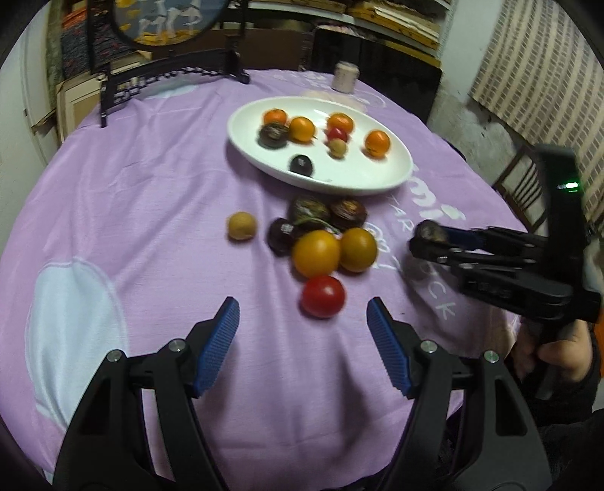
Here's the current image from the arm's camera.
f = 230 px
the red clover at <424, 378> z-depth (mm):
no red clover in view
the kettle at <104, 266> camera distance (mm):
no kettle in this image
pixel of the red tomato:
<323, 295>
